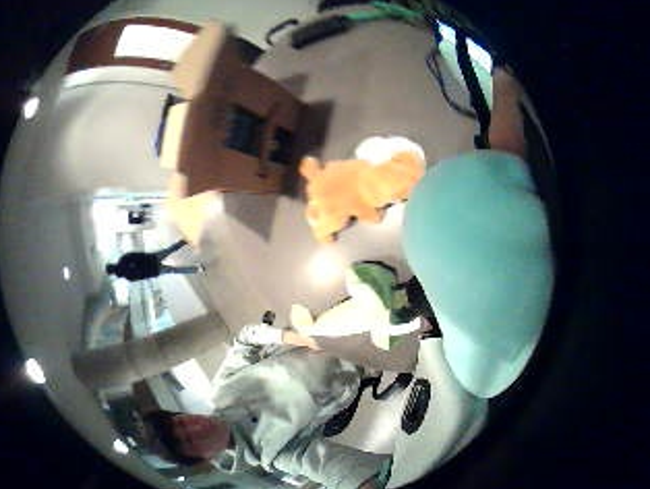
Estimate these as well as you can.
What's the spatial distance between the spot at pixel x=350, y=175 and the spot at pixel x=326, y=135?
A) 209 millimetres
B) 134 millimetres
C) 85 millimetres
D) 55 millimetres
B
If I drew a straight line from the spot at pixel x=317, y=125 to the spot at pixel x=340, y=214, how long would it be?
A) 192 millimetres
B) 353 millimetres
C) 105 millimetres
A
How far into the scene is the spot at pixel x=348, y=210, counting from the camera?
A) 410 millimetres
B) 200 millimetres
B
Check whether the distance from the camera to the spot at pixel x=340, y=214 is below 400 millimetres.
A) No
B) Yes
B
Estimate depth: the spot at pixel x=350, y=175.
A) 73 millimetres
B) 45 millimetres
C) 186 millimetres
D) 116 millimetres
C
If I drew a straight line from the spot at pixel x=332, y=102 to the spot at pixel x=348, y=210, how long would it be?
A) 106 millimetres
B) 462 millimetres
C) 221 millimetres
D) 51 millimetres
C
Distance of the spot at pixel x=326, y=135 from the lens?
A) 255 millimetres
B) 468 millimetres
A
